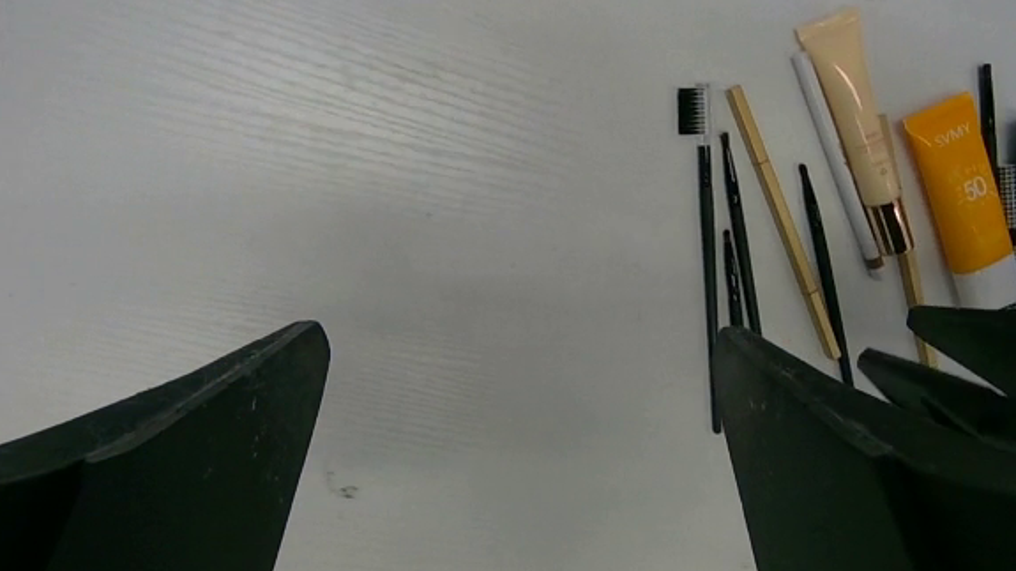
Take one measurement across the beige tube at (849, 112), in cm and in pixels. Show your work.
Real size ≈ 12.2 cm
Endpoints: (826, 19), (885, 254)
Size in the image = √((885 − 826)² + (254 − 19)²) = 242 px
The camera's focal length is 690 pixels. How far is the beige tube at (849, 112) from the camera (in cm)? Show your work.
Depth = focal length × real size / size in the image = 690 × 12.2 / 242 = 34.8 cm
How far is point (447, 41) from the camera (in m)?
0.30
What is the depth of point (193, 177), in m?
0.28
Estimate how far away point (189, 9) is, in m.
0.28
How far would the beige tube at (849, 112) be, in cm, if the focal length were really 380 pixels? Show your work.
Depth = focal length × real size / size in the image = 380 × 12.2 / 242 = 19.2 cm
